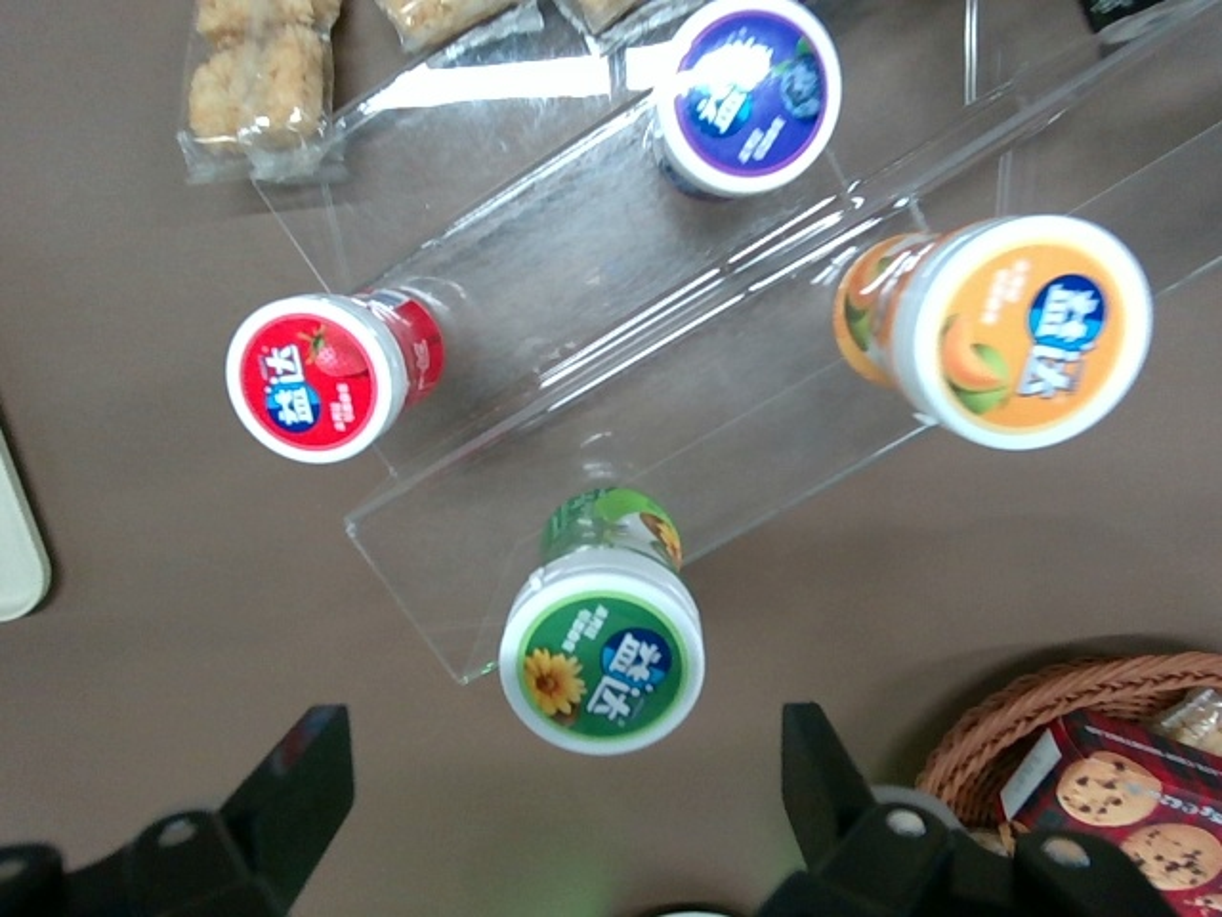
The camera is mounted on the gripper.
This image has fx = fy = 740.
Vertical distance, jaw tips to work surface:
10.7 inches
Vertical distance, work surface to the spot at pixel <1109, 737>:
2.9 inches
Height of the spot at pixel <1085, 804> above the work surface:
3.4 inches
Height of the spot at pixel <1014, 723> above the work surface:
2.2 inches
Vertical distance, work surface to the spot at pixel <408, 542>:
5.9 inches
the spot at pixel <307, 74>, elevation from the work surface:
1.5 inches
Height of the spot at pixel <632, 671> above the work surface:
9.2 inches
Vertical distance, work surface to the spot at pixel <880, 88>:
0.0 inches
